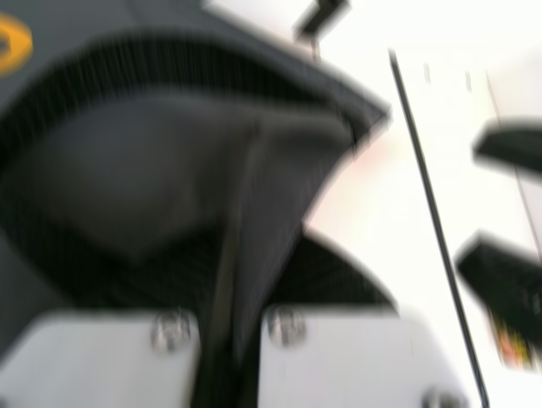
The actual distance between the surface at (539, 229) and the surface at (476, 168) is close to 19.4 cm.
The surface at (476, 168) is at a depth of 60.2 cm.
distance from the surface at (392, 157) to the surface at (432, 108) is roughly 16.7 cm
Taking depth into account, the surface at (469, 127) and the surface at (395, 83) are 20.0 cm apart.
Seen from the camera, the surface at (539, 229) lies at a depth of 64.3 cm.
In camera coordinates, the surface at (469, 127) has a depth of 62.7 cm.
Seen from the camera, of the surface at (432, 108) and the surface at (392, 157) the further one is the surface at (432, 108).
